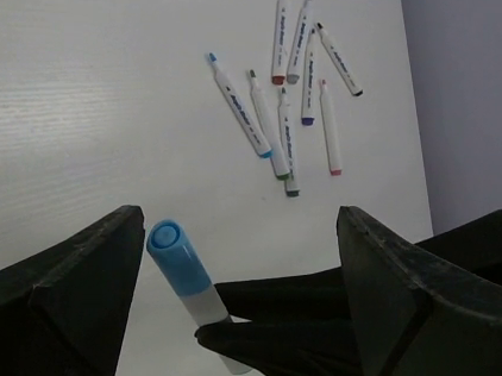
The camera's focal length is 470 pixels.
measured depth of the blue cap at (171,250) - 5 inches
